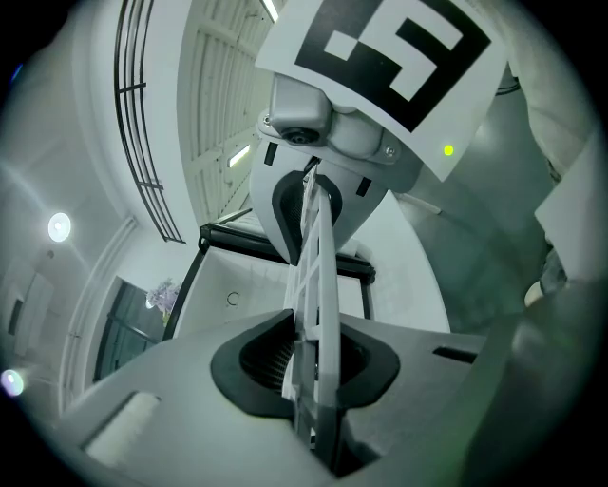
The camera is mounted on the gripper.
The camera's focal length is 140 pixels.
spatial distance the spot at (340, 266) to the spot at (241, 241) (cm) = 25.2
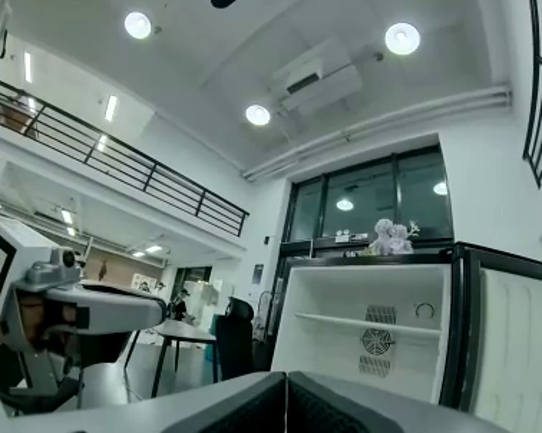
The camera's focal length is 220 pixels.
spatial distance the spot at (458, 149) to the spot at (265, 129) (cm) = 404.3
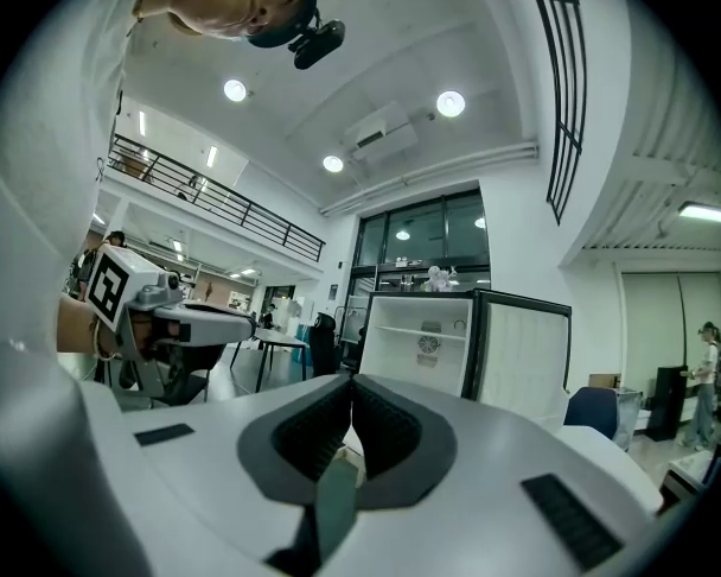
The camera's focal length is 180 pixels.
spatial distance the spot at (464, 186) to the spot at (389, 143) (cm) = 198.4
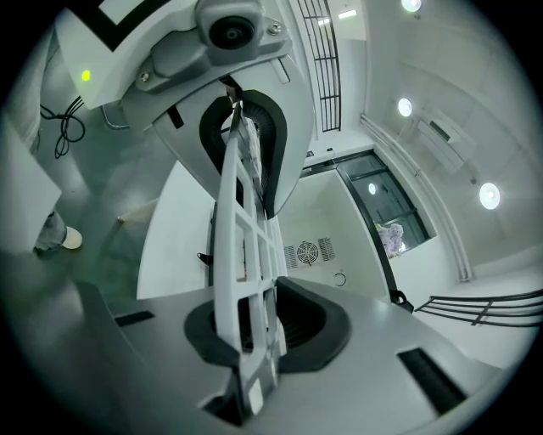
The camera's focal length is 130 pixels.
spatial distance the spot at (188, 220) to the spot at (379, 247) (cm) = 49.5
